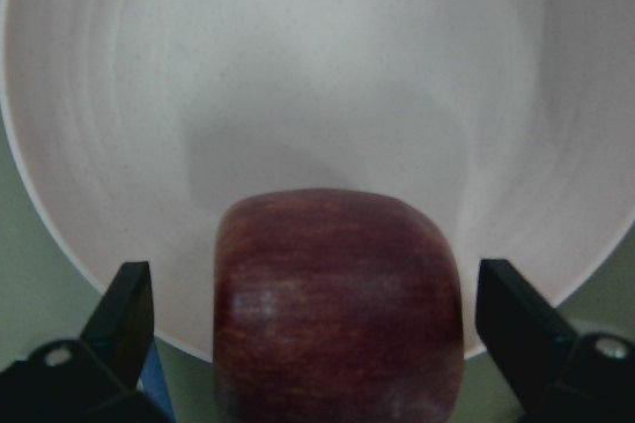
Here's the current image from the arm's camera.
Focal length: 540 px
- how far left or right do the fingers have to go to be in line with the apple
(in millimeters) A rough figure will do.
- 4 millimeters right
